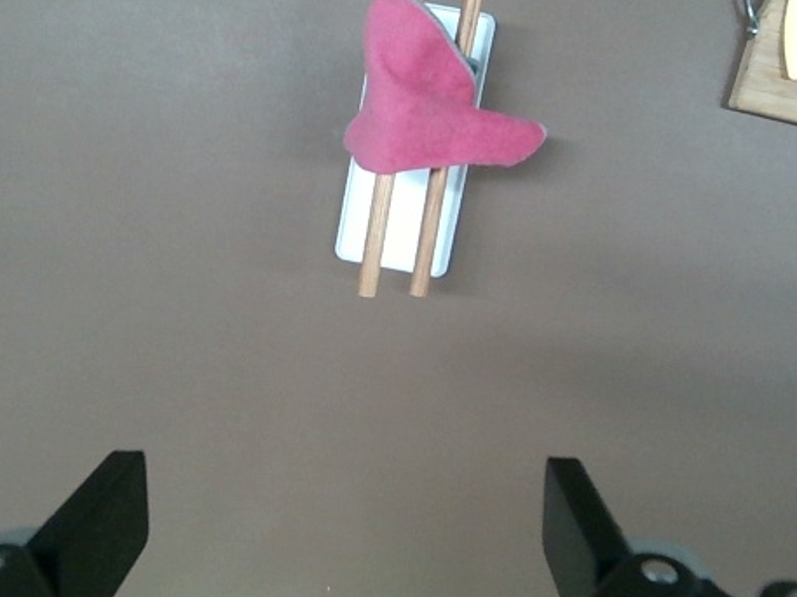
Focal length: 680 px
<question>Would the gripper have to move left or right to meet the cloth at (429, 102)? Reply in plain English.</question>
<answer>Horizontally, the cloth at (429, 102) is offset from the gripper to the right.</answer>
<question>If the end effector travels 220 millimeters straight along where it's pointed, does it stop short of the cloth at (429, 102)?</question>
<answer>yep</answer>
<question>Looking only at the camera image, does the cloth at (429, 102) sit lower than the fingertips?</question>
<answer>Nope.</answer>
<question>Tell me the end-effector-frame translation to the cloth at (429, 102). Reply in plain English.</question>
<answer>In the gripper frame, the offset from the fingertips to the cloth at (429, 102) is 39 millimeters right, 133 millimeters up and 340 millimeters forward.</answer>
